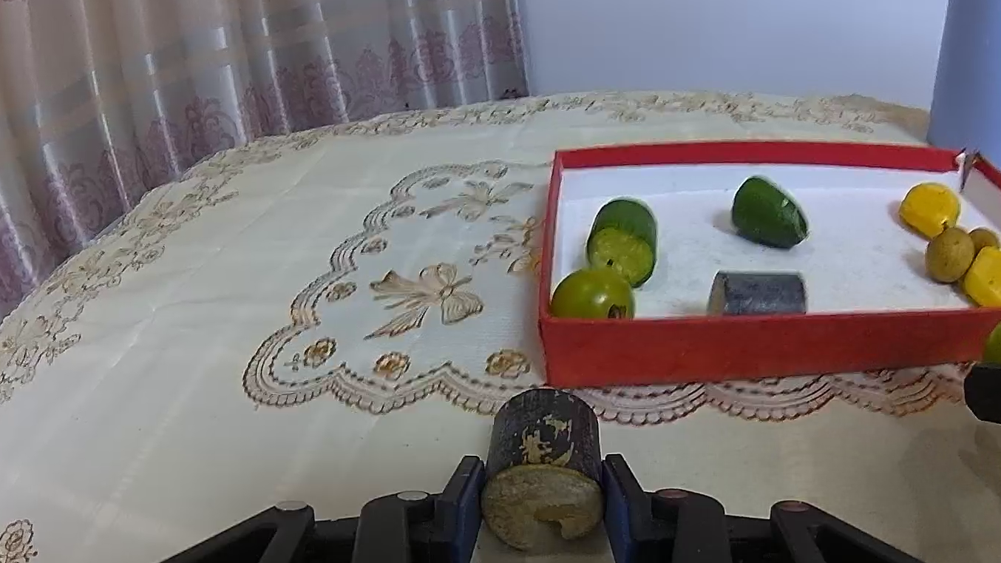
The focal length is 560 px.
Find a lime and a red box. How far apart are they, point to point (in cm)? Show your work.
Lime: at (589, 294), depth ~ 21.2 cm
Red box: at (639, 350), depth ~ 20.1 cm
Offset in the image plane ~ 2.7 cm
Depth offset = 21.2 - 20.1 = 1.1 cm
Distance = sqrt(offset in the image plane**2 + depth offset**2) = sqrt(2.7**2 + 1.1**2) = 2.9 cm
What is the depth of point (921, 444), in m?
0.17
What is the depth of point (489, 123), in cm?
53.4
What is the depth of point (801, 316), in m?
0.19
